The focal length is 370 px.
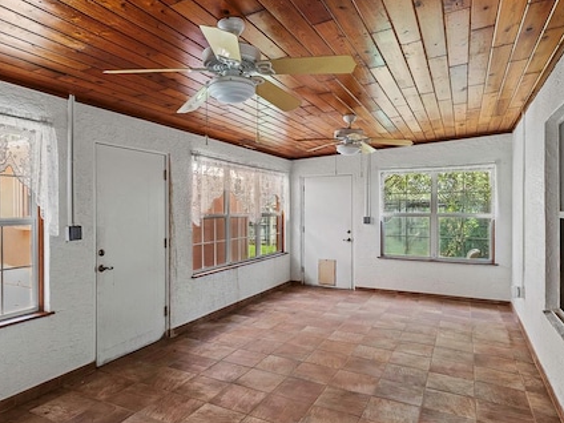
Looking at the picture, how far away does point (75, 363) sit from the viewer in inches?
116

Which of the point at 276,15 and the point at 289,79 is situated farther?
the point at 289,79

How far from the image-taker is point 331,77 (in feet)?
8.69

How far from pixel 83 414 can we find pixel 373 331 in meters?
2.94

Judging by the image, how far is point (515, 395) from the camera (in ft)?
9.48

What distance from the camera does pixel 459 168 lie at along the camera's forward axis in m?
5.56

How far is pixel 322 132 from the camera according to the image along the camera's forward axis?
179 inches

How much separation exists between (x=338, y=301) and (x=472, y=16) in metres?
4.24

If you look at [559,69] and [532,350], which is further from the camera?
[532,350]

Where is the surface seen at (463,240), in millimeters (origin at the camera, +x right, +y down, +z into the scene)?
(2591, 412, 5637)

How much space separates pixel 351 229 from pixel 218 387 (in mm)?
3877

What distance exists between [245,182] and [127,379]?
3.03m

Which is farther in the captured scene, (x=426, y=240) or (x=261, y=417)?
(x=426, y=240)

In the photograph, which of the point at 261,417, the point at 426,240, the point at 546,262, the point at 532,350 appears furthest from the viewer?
the point at 426,240

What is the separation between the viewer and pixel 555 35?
223 cm

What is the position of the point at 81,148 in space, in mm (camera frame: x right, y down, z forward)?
(-1680, -529, 3008)

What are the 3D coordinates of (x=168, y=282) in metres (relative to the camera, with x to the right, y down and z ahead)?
(-1.25, 0.77, 3.99)

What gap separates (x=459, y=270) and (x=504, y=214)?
3.16ft

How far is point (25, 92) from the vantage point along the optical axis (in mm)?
2584

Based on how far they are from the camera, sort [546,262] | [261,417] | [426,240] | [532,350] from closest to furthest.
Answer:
[261,417] → [546,262] → [532,350] → [426,240]

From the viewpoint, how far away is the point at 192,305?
4.31m

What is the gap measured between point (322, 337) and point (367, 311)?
119 centimetres

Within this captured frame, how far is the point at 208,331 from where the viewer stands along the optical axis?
4153 mm
